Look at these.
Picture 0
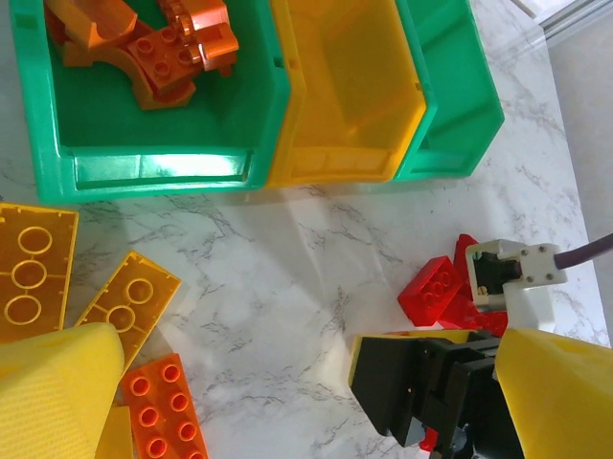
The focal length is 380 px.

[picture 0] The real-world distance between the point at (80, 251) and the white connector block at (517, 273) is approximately 234 mm.
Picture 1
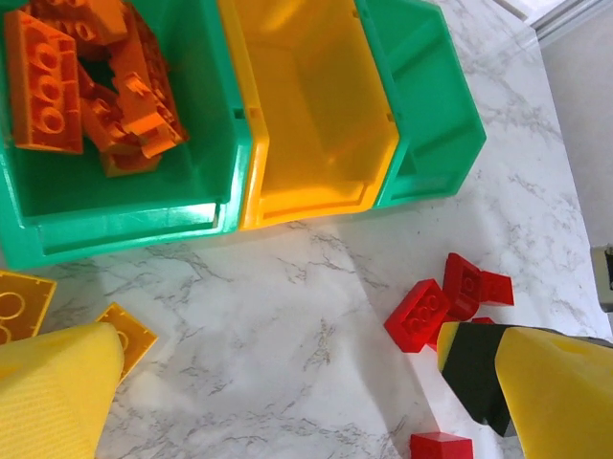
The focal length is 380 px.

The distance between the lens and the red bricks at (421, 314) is 330 mm.
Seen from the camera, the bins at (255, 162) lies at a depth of 217 mm.
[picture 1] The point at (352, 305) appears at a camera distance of 314 mm.
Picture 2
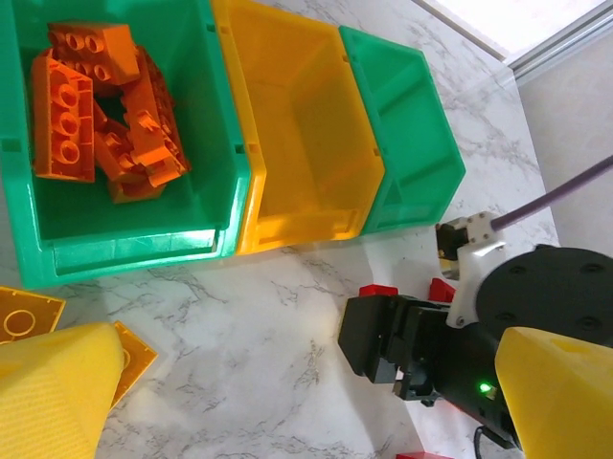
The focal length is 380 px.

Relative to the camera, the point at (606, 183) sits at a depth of 635 mm.
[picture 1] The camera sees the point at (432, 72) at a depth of 369 mm.
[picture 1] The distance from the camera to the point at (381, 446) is 293 mm.
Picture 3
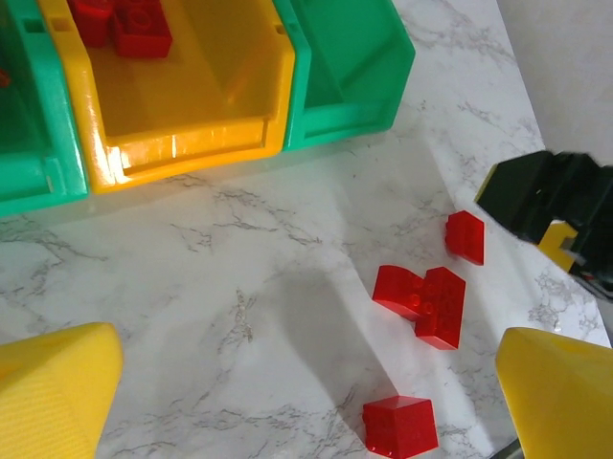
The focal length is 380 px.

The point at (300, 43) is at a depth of 221 mm.
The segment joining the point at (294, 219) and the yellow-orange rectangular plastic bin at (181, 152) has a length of 103 mm.
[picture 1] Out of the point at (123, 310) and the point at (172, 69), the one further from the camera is the point at (172, 69).
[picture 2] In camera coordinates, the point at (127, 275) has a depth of 246 mm.
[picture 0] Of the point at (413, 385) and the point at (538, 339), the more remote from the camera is the point at (413, 385).
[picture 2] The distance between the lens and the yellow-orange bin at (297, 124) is 368 mm.
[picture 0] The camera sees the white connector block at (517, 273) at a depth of 197 mm.
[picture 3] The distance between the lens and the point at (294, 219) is 284 mm.
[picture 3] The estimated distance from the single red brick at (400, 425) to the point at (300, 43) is 251 mm.
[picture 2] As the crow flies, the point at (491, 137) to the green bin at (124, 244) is 589 mm.
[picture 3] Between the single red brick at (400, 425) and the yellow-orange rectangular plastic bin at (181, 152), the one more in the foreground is the yellow-orange rectangular plastic bin.
